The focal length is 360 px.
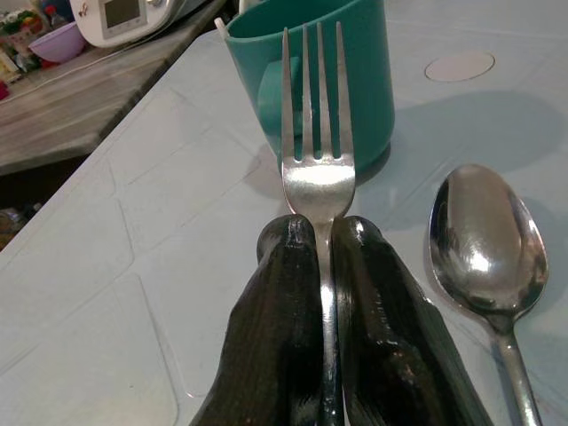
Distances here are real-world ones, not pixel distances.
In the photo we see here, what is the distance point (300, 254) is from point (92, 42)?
0.90 meters

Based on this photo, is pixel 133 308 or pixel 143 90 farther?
pixel 143 90

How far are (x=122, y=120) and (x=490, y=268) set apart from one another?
0.44 metres

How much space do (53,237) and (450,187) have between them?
0.929 ft

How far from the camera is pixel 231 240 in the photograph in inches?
8.03

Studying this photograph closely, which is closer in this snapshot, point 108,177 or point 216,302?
point 216,302

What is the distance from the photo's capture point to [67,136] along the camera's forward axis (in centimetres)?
46.6

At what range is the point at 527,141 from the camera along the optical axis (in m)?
0.18

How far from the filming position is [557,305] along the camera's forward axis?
0.12 m

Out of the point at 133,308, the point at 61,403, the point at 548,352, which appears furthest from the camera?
the point at 133,308

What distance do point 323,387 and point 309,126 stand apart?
8.3 centimetres

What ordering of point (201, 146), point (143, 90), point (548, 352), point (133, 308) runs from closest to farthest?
point (548, 352) < point (133, 308) < point (201, 146) < point (143, 90)

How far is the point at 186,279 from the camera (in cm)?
19.3

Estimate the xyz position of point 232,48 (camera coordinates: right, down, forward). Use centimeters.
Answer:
(-2.1, -6.6, 15.1)

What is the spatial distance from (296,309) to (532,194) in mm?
147

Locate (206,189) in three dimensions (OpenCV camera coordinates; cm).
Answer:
(-5.4, -1.2, 25.3)

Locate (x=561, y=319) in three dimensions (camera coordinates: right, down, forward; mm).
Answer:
(92, 38, 119)

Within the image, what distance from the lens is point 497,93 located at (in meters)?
0.22

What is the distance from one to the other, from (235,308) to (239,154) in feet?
0.71

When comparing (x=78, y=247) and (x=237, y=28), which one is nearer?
(x=237, y=28)

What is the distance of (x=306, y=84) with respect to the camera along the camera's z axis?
0.13 m

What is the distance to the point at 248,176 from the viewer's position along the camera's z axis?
0.25 meters

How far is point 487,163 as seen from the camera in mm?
182
